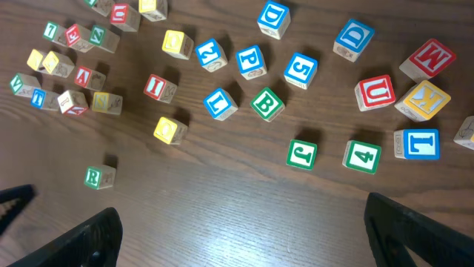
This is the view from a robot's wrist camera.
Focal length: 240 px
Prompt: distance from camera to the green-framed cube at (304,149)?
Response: 27.4 cm

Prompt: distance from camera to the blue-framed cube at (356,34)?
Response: 26.3 cm

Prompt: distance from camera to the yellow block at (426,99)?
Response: 24.0 cm

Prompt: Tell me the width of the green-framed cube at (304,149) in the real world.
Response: 3.0 cm

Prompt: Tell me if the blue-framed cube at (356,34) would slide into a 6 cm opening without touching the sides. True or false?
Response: true

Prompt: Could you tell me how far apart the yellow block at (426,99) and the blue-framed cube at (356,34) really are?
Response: 9.8 cm

